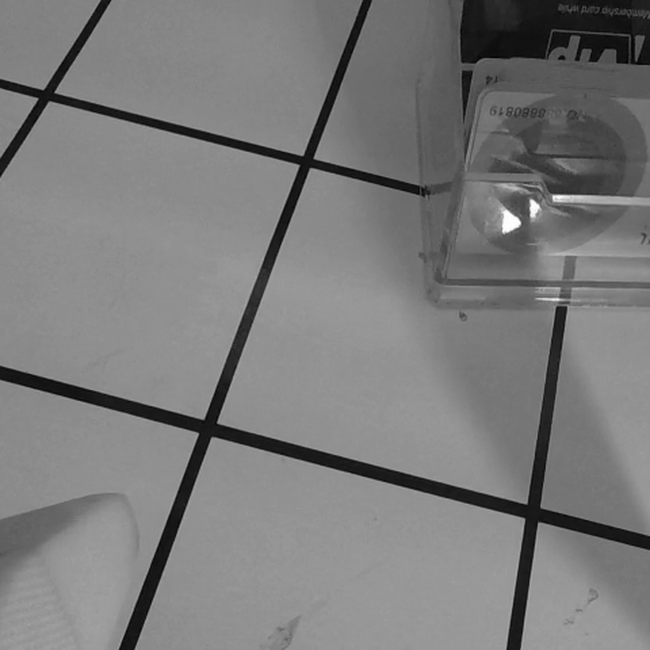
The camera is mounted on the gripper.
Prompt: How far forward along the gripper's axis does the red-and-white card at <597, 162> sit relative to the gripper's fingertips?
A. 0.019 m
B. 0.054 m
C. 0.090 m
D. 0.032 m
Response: C

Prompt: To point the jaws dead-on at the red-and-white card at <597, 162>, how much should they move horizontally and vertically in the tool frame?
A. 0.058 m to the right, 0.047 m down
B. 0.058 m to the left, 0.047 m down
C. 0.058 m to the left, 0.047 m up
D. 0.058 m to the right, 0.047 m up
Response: D

